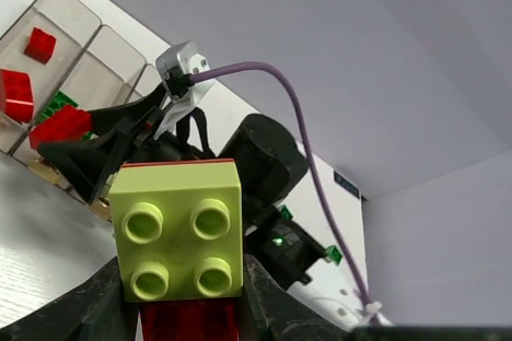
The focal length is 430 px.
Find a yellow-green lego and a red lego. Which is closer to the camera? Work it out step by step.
Yellow-green lego: pixel (176, 210), depth ≈ 10.2 cm
Red lego: pixel (196, 321), depth ≈ 12.3 cm
Depths: 10.2 < 12.3
Closer to the camera: yellow-green lego
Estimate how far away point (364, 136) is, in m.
0.917
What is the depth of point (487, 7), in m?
0.639
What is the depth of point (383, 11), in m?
0.665
